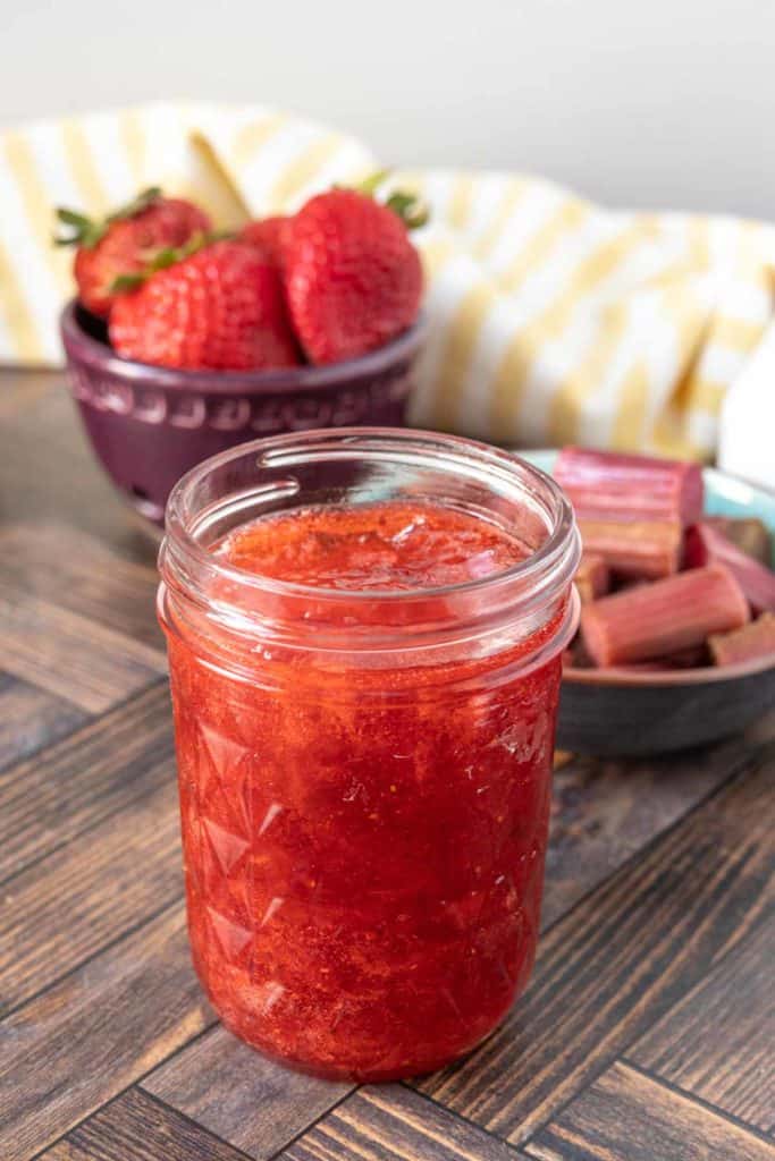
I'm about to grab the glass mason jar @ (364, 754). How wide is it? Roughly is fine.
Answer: 68 mm
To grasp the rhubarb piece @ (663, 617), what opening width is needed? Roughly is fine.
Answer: 16 mm
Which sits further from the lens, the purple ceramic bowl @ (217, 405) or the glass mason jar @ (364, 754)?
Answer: the purple ceramic bowl
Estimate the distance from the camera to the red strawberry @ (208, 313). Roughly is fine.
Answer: 602 mm
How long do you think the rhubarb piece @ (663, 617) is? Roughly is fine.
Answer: 37 mm
